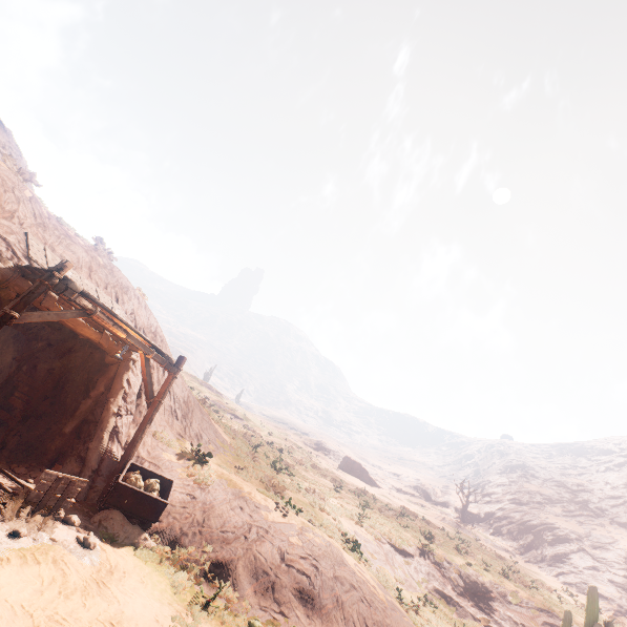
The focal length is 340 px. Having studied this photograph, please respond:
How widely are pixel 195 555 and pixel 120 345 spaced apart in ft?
23.1

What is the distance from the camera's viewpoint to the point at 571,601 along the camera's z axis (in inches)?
1102

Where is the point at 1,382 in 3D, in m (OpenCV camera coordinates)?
(-12.13, 2.70, 13.02)

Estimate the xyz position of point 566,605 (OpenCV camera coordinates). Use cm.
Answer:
(1766, 2041, 2371)

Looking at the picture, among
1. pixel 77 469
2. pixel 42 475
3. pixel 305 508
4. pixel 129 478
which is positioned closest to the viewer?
pixel 42 475

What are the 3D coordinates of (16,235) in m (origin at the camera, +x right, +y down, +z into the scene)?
(-8.62, -2.25, 9.68)

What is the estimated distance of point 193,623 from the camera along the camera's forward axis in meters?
6.81

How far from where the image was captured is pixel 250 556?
9437mm

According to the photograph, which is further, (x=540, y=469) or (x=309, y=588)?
(x=540, y=469)

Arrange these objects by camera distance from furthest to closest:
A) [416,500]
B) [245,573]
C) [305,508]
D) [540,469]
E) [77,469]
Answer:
1. [540,469]
2. [416,500]
3. [305,508]
4. [77,469]
5. [245,573]

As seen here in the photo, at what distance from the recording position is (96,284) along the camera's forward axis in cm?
1299

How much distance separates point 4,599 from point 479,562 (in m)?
29.3

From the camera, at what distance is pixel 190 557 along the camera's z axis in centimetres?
893

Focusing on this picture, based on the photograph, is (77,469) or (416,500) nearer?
(77,469)

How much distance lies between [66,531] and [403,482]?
66.0 m

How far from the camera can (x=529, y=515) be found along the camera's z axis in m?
49.3

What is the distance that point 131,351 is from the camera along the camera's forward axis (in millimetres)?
12233

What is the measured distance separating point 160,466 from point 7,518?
5.30 metres

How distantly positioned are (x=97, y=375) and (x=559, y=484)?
76157 millimetres

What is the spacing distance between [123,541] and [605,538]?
5833 cm

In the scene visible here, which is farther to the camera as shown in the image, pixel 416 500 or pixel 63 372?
pixel 416 500

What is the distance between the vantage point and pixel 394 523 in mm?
24546

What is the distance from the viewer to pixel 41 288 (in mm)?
7550
